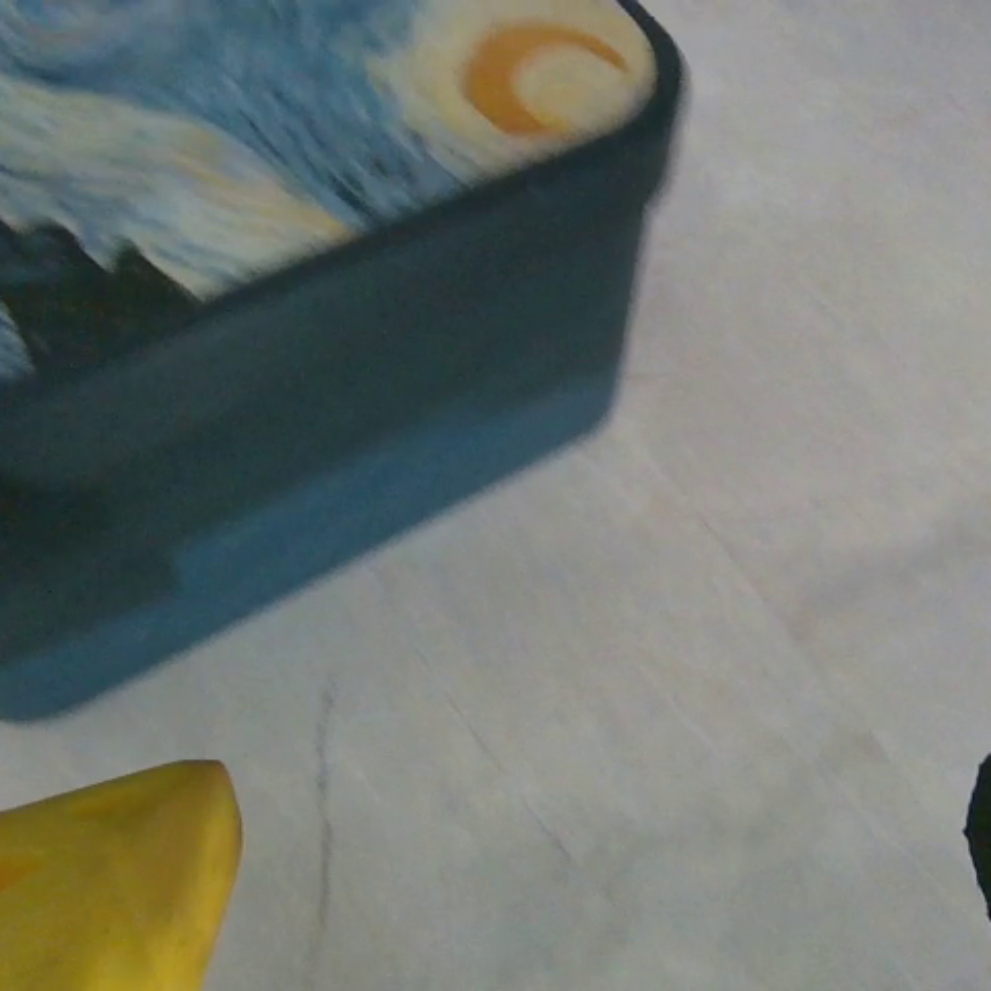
Question: You're trying to reach the blue painted tin located at (257, 310). Move left or right?
Answer: Looks like left.

Question: In the wrist image, what vertical offset does the blue painted tin located at (257, 310) have from the end effector's pointing axis?
Answer: About 2.1 inches up.

Question: how much further does the gripper need to advance to be level with the blue painted tin located at (257, 310)
Answer: Around 0.5 inches to go.

